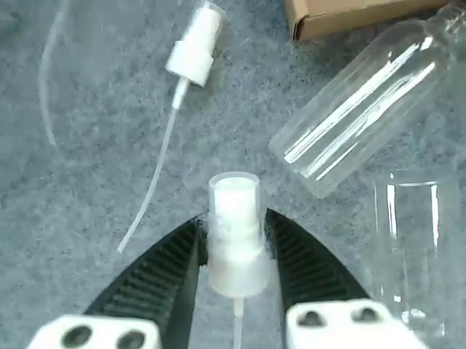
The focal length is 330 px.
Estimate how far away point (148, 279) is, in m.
0.10
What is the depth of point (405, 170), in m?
0.19
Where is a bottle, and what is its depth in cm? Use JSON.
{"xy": [371, 99], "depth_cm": 18.6}
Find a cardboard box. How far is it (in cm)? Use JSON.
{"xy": [313, 18], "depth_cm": 14.7}
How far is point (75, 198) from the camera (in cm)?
22.2
